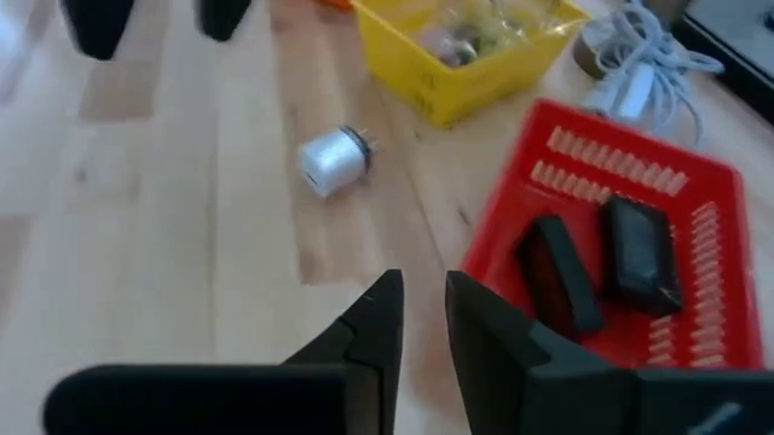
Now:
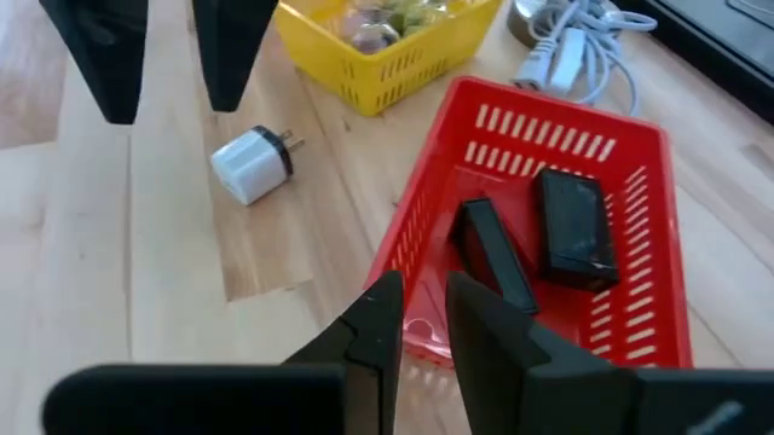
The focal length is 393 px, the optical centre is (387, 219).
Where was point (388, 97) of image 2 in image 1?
[459, 110]
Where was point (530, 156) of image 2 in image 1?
[599, 182]
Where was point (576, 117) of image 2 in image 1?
[648, 150]
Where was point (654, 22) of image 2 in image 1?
[720, 64]
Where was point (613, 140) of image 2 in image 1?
[684, 175]
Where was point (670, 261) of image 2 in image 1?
[743, 295]
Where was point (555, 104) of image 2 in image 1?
[629, 135]
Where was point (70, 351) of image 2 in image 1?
[162, 311]
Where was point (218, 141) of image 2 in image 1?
[301, 137]
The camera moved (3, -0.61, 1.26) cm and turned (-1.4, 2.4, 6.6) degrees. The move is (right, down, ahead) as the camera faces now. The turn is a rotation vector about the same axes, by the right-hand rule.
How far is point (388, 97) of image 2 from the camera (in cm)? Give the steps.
Same point in image 1: (459, 110)
Lens distortion: small
With the camera's turn undone = (459, 110) rotated by (1.4, -2.4, -6.6) degrees = (429, 94)
Parallax in x = 429 − 388 = 41 px
Pixels from centre = 429 − 387 = 42 px
Depth = (focal length × move right − pixels from centre × move ahead) ÷ parallax = (393 × 3 − 42 × 1.26) ÷ 41 = (1179 − 52.92) ÷ 41 = 1126.08 ÷ 41 = 27.5 cm
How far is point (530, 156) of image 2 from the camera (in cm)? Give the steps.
Same point in image 1: (599, 182)
Lens distortion: small
With the camera's turn undone = (599, 182) rotated by (1.4, -2.4, -6.6) degrees = (573, 150)
Parallax in x = 573 − 530 = 43 px
Pixels from centre = 573 − 387 = 186 px
Depth = (focal length × move right − pixels from centre × move ahead) ÷ parallax = (393 × 3 − 186 × 1.26) ÷ 43 = (1179 − 234.36) ÷ 43 = 944.64 ÷ 43 = 22.0 cm
